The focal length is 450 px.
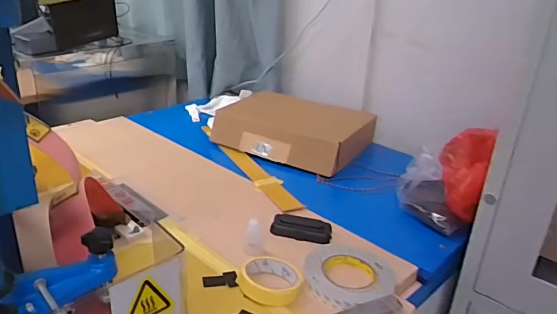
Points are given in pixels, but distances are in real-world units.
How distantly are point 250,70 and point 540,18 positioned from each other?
0.970m

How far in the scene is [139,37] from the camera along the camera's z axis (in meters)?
1.825

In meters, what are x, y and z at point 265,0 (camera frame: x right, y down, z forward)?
(-0.043, -0.489, 1.407)

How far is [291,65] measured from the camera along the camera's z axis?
1507 mm

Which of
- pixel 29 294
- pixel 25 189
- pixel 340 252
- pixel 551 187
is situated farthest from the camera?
pixel 340 252

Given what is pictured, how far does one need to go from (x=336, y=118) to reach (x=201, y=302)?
0.591 m

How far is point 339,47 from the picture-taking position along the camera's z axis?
136.0 cm

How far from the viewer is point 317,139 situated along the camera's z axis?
1088 mm

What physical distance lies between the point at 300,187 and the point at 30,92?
36.75 inches

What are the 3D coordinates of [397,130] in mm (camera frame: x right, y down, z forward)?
(348, -79, 1365)

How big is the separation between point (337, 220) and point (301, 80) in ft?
2.004

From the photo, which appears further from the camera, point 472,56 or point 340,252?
point 472,56

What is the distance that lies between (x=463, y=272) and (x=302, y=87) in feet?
2.734

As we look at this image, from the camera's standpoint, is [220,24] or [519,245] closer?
[519,245]

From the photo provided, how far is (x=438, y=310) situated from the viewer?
0.893 meters

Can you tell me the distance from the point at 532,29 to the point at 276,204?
52.6 centimetres

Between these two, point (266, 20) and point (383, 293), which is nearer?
point (383, 293)

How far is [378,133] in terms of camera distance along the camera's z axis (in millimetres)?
1450

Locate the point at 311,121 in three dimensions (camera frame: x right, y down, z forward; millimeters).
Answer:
(78, -88, 1113)

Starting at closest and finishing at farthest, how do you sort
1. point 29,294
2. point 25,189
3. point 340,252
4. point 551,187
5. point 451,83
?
point 25,189
point 29,294
point 551,187
point 340,252
point 451,83

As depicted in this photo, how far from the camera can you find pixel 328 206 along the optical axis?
1053 millimetres

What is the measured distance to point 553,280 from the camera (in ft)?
2.477

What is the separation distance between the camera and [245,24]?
1452 mm
